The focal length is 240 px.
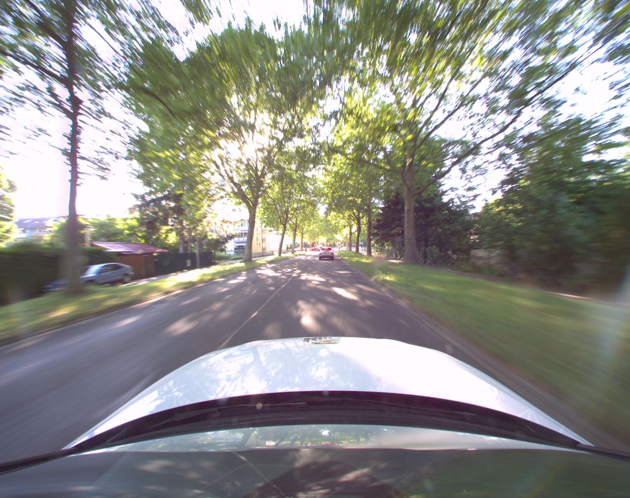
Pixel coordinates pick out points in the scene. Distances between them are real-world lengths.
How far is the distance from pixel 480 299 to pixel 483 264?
1333 centimetres

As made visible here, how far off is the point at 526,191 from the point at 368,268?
10.2m

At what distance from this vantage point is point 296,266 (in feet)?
60.2

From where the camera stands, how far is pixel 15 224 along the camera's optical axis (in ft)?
88.8

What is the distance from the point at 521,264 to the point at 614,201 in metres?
4.99

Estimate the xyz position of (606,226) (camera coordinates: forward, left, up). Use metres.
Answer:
(8.78, -10.67, 0.79)

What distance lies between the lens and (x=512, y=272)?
1401 cm

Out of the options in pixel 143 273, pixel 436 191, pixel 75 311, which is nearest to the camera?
pixel 75 311

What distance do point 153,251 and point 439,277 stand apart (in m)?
25.4

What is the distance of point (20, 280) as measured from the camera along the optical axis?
10971 millimetres

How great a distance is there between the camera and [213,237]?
3143 cm

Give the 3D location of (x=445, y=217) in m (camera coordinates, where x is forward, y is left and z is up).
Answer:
(23.21, -12.45, 2.89)

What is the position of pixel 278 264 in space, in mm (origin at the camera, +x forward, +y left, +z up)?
(20753, 3574, -1499)

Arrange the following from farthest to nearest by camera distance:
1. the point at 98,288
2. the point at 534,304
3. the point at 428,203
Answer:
the point at 428,203 > the point at 98,288 > the point at 534,304

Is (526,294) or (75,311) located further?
(526,294)

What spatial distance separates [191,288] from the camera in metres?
9.07

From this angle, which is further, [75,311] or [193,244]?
[193,244]

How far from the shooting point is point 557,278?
11315 millimetres

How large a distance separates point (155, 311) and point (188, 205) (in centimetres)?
1717

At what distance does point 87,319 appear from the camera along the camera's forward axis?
17.3 ft

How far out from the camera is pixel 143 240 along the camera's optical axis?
29.1 meters

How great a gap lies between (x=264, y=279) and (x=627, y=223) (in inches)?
571

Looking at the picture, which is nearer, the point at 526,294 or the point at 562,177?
the point at 526,294
